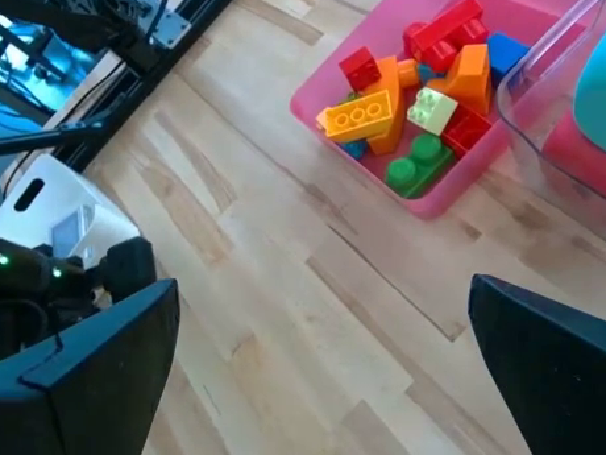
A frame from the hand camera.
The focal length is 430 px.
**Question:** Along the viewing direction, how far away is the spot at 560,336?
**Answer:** About 0.081 m from the camera.

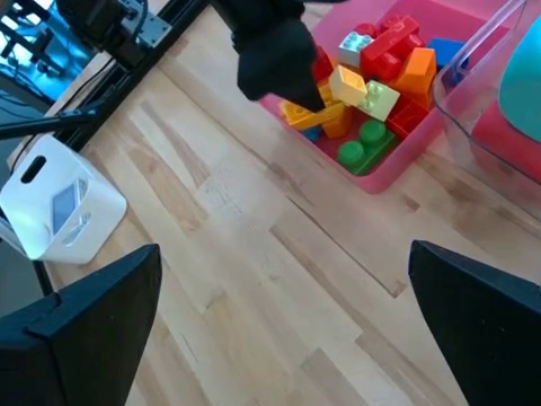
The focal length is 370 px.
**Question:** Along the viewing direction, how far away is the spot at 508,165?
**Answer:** About 0.304 m from the camera.

